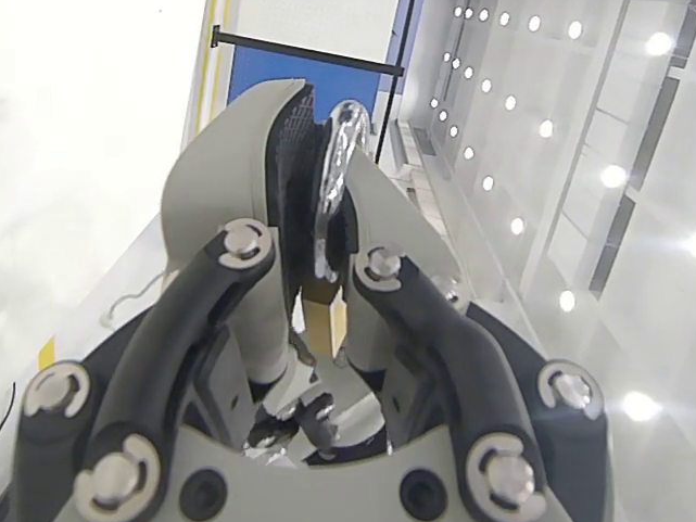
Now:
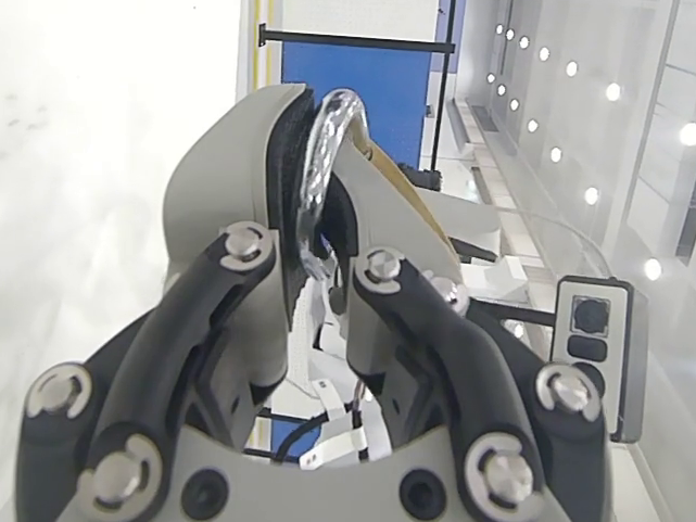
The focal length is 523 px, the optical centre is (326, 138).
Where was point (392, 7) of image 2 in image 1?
[347, 24]
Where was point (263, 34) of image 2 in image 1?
[216, 35]
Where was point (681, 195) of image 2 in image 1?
[598, 233]
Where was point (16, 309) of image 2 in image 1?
out of view
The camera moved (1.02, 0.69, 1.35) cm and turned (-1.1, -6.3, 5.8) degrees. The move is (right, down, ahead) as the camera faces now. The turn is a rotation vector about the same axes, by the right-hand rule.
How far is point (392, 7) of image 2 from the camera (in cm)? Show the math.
In image 1: (347, 24)
Lens distortion: small
Without the rotation = (347, 24) rotated by (1.1, 6.3, -5.8) degrees = (393, 8)
Disparity in x = 393 − 392 = 1 px, too small to triangulate
Estimated depth ≈ 306.6 cm
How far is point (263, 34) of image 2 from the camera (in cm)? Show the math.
In image 1: (216, 35)
Lens distortion: small
Without the rotation = (216, 35) rotated by (1.1, 6.3, -5.8) degrees = (264, 35)
Disparity in x = 264 − 263 = 1 px, too small to triangulate
Estimated depth ≈ 323.4 cm
